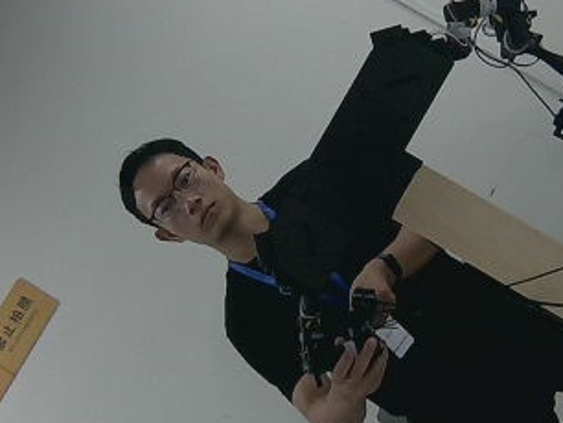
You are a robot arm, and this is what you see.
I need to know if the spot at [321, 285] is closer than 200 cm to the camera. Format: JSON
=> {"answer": true}
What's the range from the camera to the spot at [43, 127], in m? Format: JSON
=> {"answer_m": 2.644}
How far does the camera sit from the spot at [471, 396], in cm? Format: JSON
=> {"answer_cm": 162.6}
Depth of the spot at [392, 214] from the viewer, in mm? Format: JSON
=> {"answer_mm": 1288}
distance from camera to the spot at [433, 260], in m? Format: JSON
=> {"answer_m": 1.633}
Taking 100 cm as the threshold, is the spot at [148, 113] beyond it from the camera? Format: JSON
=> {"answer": true}
